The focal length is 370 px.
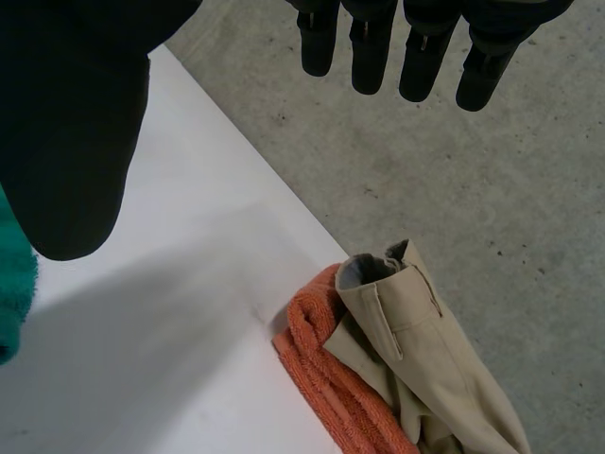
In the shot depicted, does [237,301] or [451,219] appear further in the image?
[451,219]

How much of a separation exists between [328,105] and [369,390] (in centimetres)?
49.7

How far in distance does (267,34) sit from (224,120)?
0.17 metres

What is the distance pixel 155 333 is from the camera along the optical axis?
0.23m

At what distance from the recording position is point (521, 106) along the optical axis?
0.59 meters

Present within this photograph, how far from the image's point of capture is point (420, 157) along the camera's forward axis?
639 mm

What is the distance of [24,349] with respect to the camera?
0.556 feet

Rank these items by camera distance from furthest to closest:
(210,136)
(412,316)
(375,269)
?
(210,136) > (375,269) > (412,316)

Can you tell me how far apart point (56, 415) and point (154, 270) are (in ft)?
0.39

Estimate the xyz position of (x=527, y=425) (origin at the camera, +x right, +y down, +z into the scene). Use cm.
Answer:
(43.1, 38.1, 69.9)

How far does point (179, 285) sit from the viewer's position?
0.28 m

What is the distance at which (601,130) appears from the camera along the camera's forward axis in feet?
1.87

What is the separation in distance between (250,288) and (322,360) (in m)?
0.10

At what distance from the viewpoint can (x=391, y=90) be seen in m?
0.63

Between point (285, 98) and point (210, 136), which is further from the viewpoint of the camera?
point (285, 98)

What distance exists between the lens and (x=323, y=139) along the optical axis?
66.8 centimetres

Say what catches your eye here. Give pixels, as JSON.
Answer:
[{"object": "green cloth", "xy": [15, 293]}]

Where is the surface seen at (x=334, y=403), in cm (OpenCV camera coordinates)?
(2.8, 14.4, 29.8)
